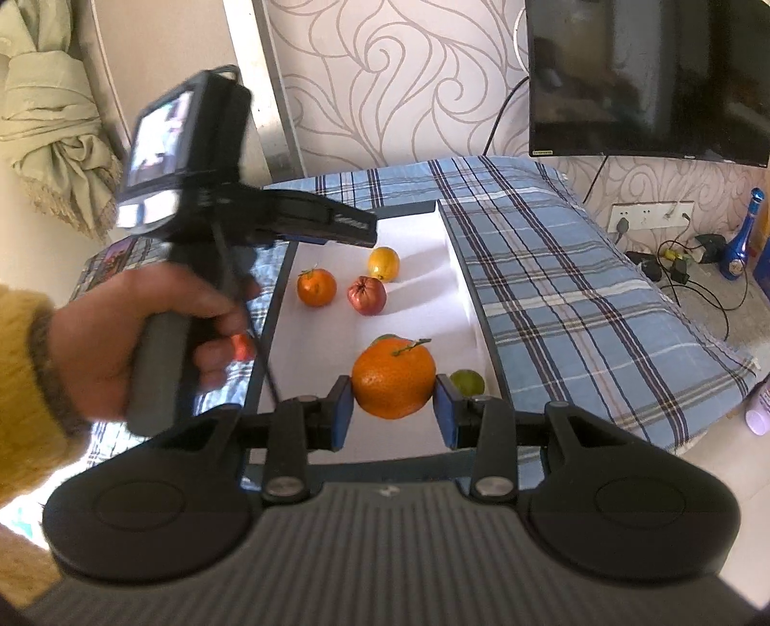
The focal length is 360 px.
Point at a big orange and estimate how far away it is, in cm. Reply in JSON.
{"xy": [393, 378], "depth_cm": 12.6}
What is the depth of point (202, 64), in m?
0.474
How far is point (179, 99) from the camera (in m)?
0.139
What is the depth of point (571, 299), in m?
0.308
